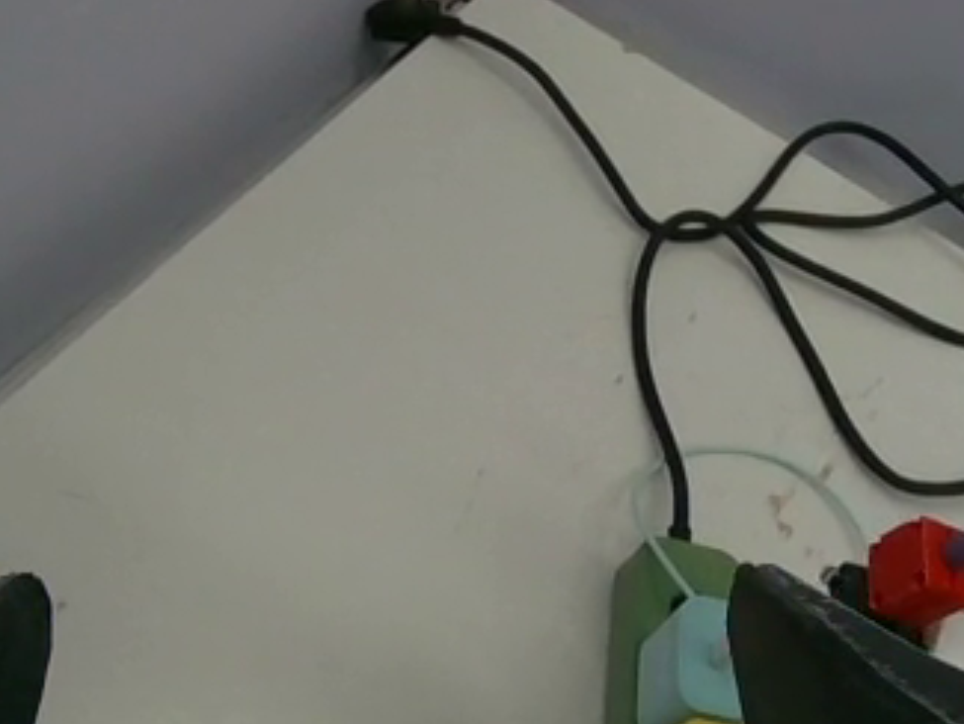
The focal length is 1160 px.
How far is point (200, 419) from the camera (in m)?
0.496
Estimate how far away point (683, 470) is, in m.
0.533
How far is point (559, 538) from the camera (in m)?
0.500
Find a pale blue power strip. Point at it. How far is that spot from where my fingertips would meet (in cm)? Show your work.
Where the fingertips would meet: pixel (391, 595), depth: about 14.8 cm
Pale blue power strip: pixel (689, 683), depth: about 39.5 cm
Ahead = object depth - fingertip depth = 39.5 - 14.8 = 24.7 cm
Right of the fingertips: about 8.8 cm
Down from the fingertips: about 7.1 cm
Straight-line distance = sqrt(ahead^2 + right^2 + down^2) = sqrt(24.7^2 + 8.8^2 + 7.1^2) = 27.2 cm
